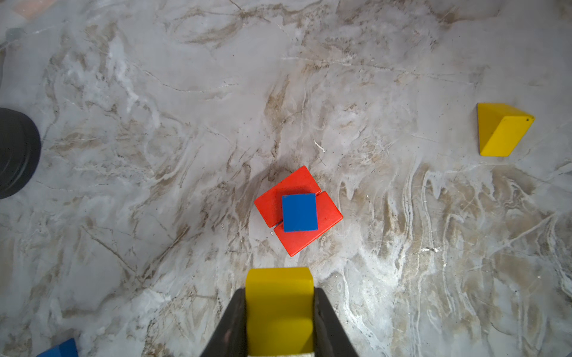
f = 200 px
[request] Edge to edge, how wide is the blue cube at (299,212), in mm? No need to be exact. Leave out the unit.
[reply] 29
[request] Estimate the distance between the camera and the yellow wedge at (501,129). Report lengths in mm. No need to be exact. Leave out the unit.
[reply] 207
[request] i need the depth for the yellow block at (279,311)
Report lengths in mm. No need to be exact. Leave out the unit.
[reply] 85
